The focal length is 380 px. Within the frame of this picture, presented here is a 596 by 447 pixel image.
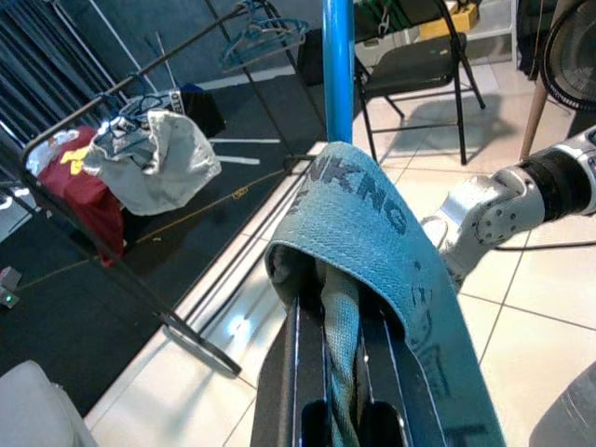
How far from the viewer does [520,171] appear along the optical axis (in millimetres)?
359

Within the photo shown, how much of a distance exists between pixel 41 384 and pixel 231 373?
22.52 inches

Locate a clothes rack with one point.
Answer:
(67, 122)

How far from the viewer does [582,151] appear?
1.083ft

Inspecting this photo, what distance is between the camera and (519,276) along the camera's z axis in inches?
44.93

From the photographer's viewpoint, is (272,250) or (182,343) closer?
(272,250)

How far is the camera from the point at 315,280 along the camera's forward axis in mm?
90

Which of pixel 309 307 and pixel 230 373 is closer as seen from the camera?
pixel 309 307

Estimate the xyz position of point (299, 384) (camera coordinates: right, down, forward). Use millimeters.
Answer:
(0, 29, 67)

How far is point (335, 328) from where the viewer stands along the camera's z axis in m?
0.076

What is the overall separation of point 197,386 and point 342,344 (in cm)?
139.2

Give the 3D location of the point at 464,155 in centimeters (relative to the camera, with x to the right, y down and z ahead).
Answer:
(66.3, -27.6, 154.1)

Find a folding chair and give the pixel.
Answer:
(419, 65)

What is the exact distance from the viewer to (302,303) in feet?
0.274

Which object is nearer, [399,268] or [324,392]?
[324,392]

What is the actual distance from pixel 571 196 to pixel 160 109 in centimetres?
98.7

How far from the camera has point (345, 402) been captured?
69mm

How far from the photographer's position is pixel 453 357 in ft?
0.420
